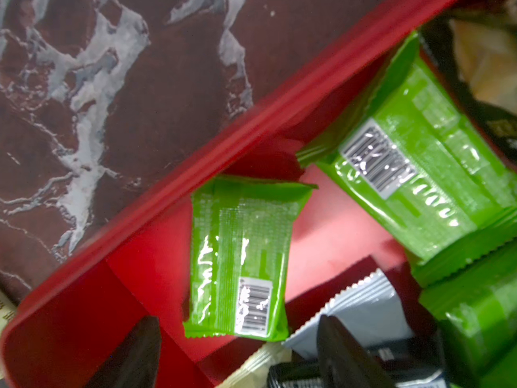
<question>Aligning with the green cookie packet located at column 487, row 302. Lateral correction? Vertical correction?</question>
<answer>3.7 inches to the right and 0.1 inches up</answer>
<question>Aligning with the black packet located at column 411, row 360. Lateral correction? Vertical correction?</question>
<answer>2.7 inches to the right and 0.8 inches down</answer>
<question>Checking alignment with the red tray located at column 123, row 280: does the arm go left or right?</question>
<answer>left</answer>
<question>Tell me the distance from the viewpoint to the red tray.</question>
<answer>5.5 inches</answer>
